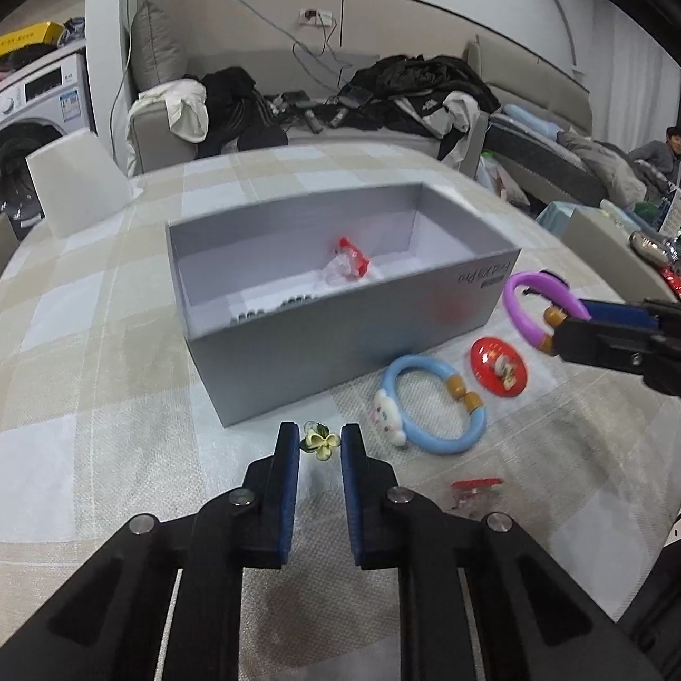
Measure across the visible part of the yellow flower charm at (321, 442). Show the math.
Real span ~ 1.3 cm
Opposite edges: (305, 433), (333, 449)
Span in the image = sqrt((333 - 305)**2 + (449 - 433)**2) = 32 px
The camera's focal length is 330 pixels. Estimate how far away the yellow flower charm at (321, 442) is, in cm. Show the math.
Depth = focal length * real span / span in the image = 330 * 1.3 / 32 = 13.4 cm
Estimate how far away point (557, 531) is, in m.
0.112
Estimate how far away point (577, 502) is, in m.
0.120
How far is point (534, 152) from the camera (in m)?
1.234
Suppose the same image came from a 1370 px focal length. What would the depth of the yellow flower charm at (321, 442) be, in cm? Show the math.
Depth = focal length * real span / span in the image = 1370 * 1.3 / 32 = 55.7 cm
